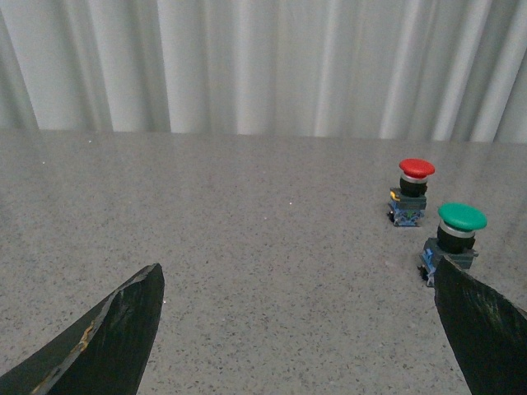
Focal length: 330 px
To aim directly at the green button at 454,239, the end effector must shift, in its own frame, down.
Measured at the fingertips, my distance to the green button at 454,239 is 24.0cm.
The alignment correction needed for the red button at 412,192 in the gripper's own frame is 16.2cm to the right and 10.8cm down.
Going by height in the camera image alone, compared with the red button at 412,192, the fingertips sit lower.
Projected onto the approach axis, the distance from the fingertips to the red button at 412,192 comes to 25.3cm.
